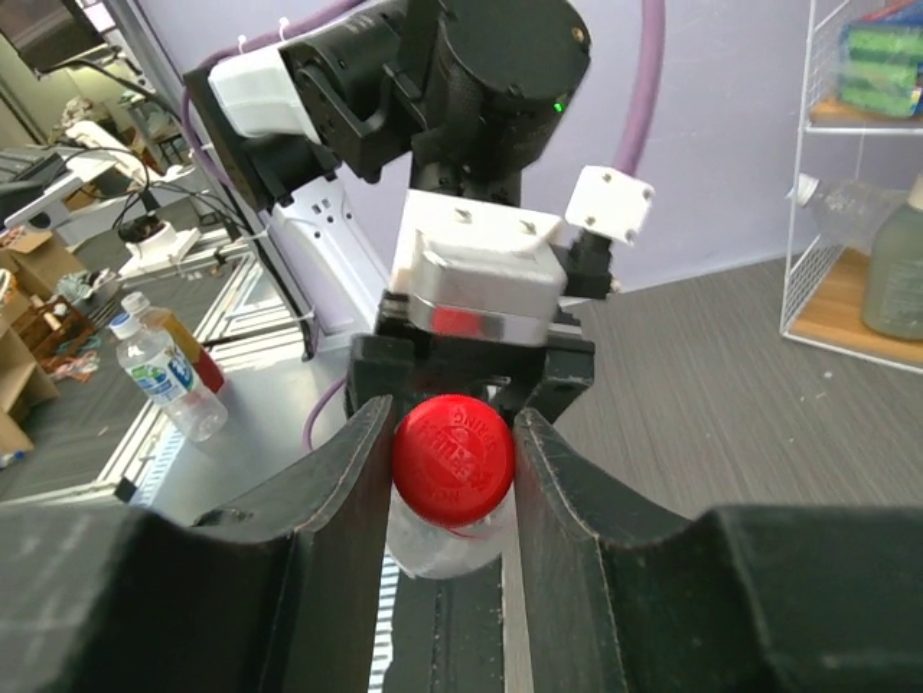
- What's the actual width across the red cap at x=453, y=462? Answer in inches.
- Approximately 1.2 in.
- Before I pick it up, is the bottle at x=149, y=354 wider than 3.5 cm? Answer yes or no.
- Yes.
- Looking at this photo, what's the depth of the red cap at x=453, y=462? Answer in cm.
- 13.1 cm or so.
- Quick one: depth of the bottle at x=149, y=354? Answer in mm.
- It's 705 mm away.
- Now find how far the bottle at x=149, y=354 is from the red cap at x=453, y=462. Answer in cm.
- approx 69.5 cm
